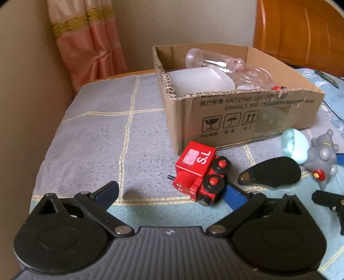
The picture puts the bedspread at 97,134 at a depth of 215 millimetres.
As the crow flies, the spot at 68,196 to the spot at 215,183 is 155 millimetres.
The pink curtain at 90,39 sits 411 millimetres from the camera.
